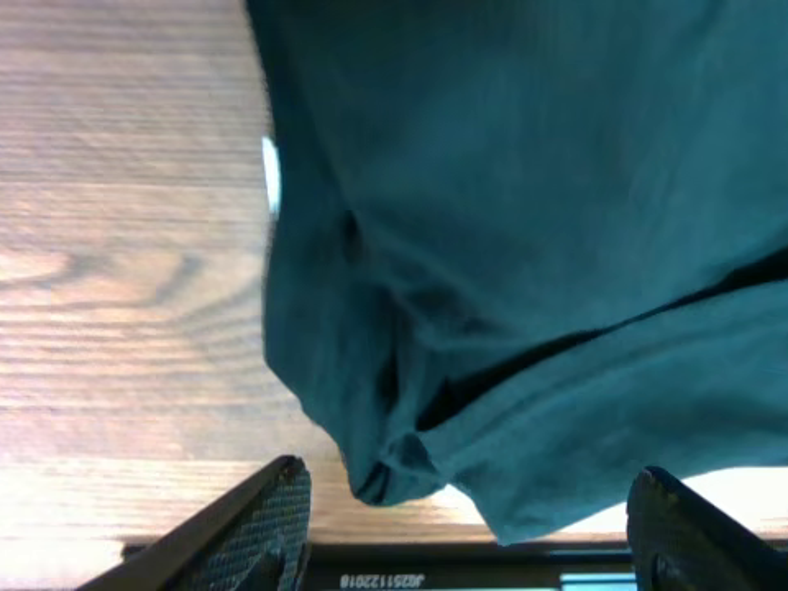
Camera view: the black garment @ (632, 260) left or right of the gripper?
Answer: right
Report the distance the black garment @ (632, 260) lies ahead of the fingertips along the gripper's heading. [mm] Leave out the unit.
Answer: 100
